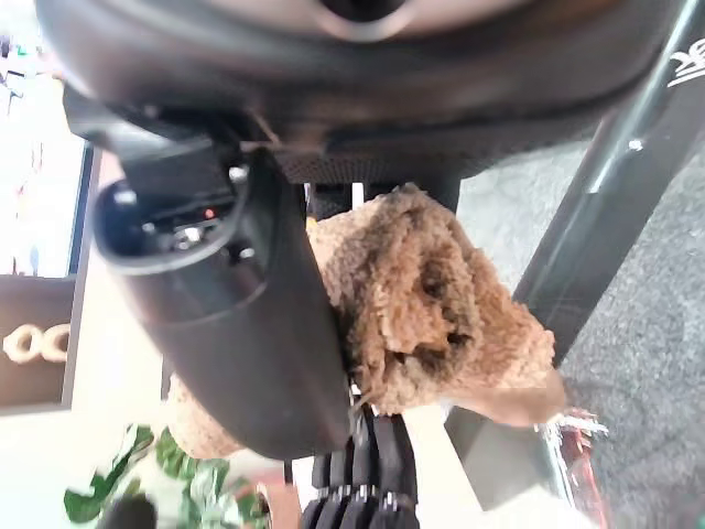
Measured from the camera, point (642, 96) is 0.239 m away.
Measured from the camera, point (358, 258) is 0.090 m away.
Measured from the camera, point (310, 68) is 0.048 m away.
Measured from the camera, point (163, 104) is 0.051 m away.
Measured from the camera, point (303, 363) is 0.078 m away.
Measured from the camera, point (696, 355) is 0.440 m away.
